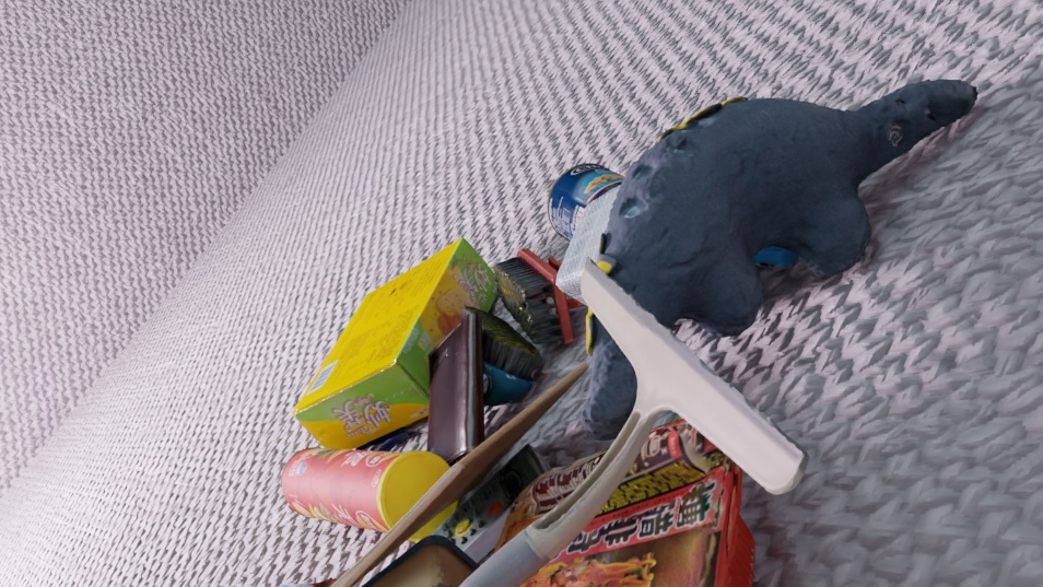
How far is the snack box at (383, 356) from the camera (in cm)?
101.3
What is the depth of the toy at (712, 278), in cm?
63.8
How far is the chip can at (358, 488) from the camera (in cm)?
87.4
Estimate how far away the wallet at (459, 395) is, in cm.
84.5
